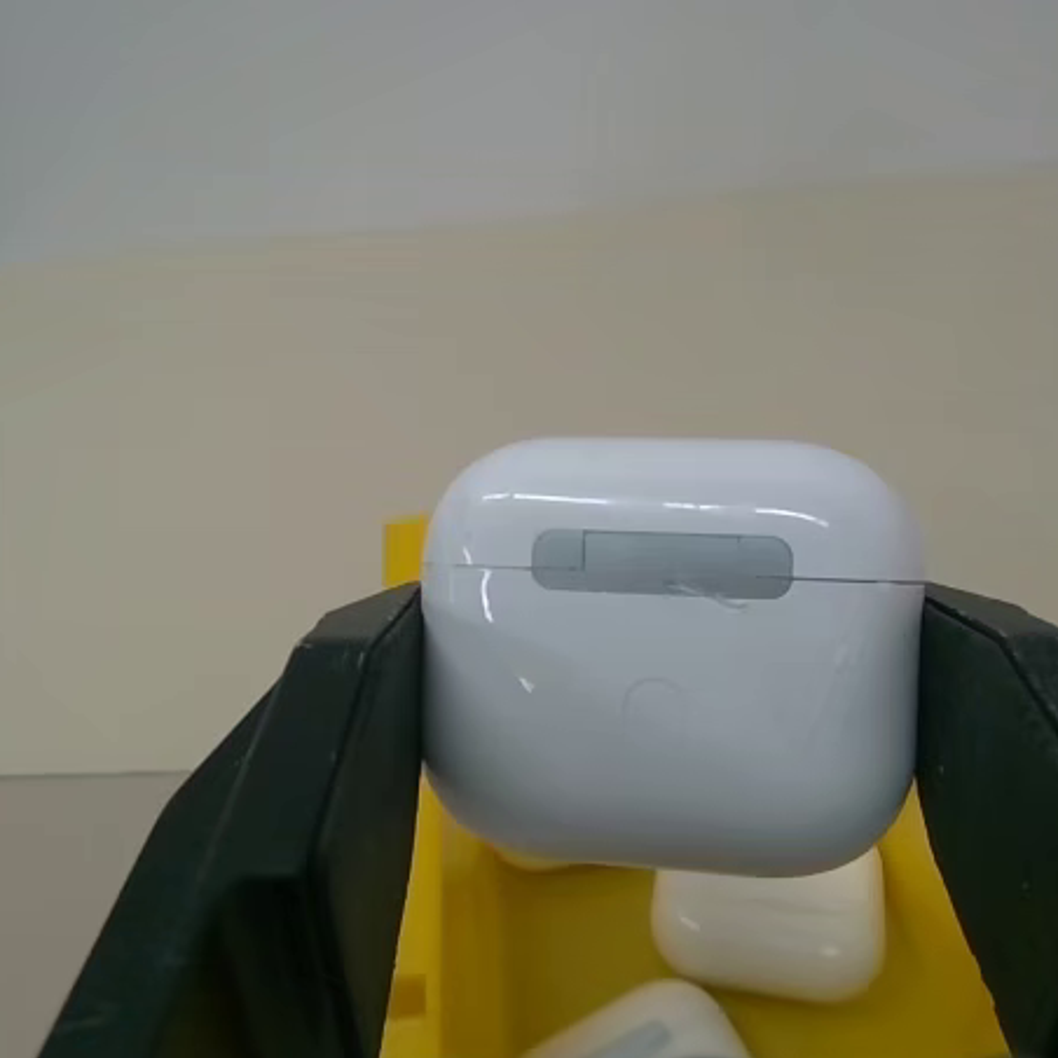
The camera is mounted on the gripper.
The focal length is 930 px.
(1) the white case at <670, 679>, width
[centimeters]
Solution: 4.7 cm
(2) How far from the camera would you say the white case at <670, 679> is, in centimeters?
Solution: 8.5 cm
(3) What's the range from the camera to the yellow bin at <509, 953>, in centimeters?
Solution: 20.3 cm
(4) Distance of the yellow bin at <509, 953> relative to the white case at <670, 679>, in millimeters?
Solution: 142 mm
